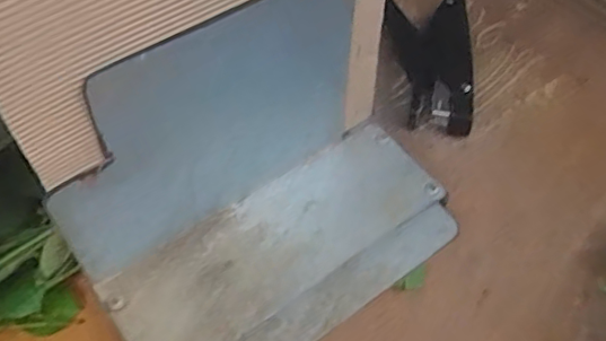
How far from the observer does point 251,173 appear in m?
0.420

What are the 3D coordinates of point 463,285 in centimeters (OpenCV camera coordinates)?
(10.6, 7.6, 42.1)

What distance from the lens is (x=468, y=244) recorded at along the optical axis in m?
0.437

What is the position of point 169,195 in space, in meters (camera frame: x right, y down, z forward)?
(-0.077, 0.015, 0.381)

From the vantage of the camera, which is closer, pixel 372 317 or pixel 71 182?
pixel 71 182

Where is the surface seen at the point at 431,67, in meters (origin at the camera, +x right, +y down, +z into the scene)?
(0.104, -0.083, 0.510)

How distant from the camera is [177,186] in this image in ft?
1.246

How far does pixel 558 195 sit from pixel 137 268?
0.973 ft

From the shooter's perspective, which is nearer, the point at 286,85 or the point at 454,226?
the point at 286,85

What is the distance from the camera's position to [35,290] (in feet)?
1.268

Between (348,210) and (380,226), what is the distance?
2.4 centimetres

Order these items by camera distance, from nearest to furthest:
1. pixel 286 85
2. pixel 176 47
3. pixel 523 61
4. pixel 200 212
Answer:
pixel 176 47 < pixel 286 85 < pixel 200 212 < pixel 523 61

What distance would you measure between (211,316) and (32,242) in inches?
4.39

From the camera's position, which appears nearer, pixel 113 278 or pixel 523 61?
pixel 113 278

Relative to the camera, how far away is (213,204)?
16.47 inches

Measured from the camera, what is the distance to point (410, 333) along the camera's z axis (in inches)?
15.72

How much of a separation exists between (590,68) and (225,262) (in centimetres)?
35.0

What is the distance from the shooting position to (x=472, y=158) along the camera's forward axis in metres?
0.479

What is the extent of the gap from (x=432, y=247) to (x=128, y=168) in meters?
0.200

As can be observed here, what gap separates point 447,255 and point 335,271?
3.22 inches

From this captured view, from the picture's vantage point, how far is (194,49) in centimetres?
31.1

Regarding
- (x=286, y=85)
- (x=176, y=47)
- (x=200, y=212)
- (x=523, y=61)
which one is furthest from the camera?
(x=523, y=61)

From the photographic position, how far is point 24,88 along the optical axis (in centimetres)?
27.0
